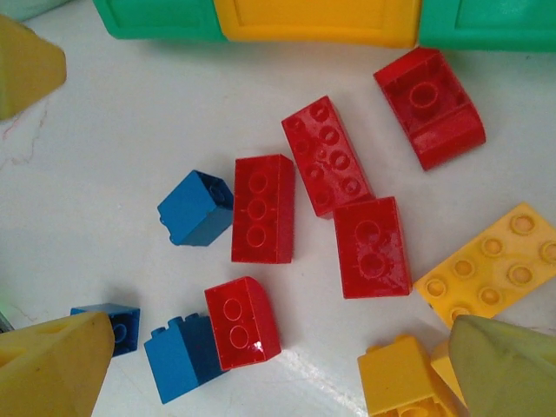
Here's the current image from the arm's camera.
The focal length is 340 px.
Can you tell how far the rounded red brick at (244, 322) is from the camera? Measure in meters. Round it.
Roughly 0.20 meters
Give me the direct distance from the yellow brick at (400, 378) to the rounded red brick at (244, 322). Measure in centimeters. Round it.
Roughly 9 centimeters
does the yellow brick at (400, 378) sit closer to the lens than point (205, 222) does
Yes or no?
Yes
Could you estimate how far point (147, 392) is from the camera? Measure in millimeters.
Roughly 251 millimeters
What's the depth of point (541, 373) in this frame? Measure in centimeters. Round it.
Roughly 6 centimeters
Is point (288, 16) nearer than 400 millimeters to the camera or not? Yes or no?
Yes
